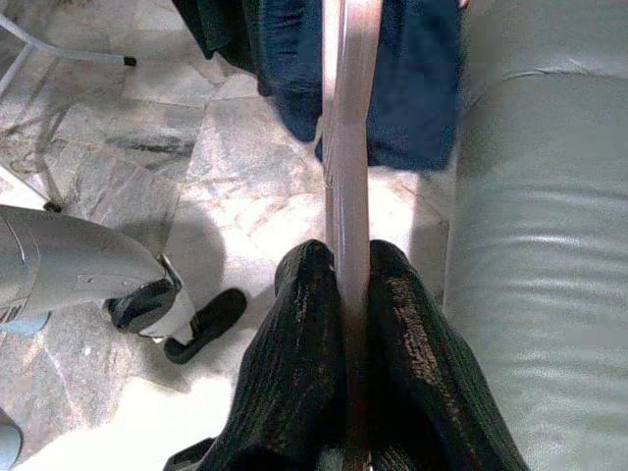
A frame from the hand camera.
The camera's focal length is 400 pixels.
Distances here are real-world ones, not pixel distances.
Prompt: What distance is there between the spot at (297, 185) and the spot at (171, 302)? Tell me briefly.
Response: approx 17.9 inches

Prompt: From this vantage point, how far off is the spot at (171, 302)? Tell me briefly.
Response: 20.2 inches, roughly.

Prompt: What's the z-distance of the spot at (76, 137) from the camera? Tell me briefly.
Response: It's about 41.1 inches away.

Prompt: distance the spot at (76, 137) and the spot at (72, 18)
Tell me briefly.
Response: Around 18.9 inches, point to point.

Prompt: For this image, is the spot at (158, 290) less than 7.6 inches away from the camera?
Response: nope

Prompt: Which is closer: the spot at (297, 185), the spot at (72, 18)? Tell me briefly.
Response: The spot at (297, 185).

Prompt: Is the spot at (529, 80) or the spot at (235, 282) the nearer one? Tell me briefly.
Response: The spot at (529, 80) is closer to the camera.

